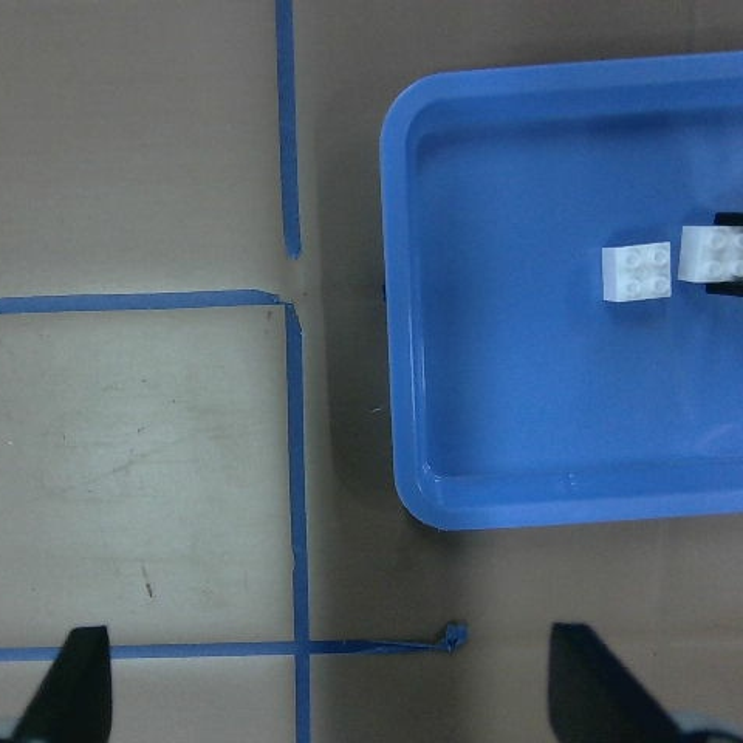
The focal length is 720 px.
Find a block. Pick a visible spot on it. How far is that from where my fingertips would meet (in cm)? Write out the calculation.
Where the fingertips would meet: pixel (333, 632), depth: about 16.0 cm
Block: pixel (633, 270), depth: about 41.9 cm
Ahead = object depth - fingertip depth = 41.9 - 16.0 = 25.9 cm
Right of the fingertips: about 19.6 cm
Down from the fingertips: about -11.9 cm
Straight-line distance = sqrt(ahead^2 + right^2 + down^2) = sqrt(25.9^2 + 19.6^2 + (-11.9)^2) = 34.6 cm
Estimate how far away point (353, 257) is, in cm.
44.3
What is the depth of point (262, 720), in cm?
50.3
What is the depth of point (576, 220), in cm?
43.5
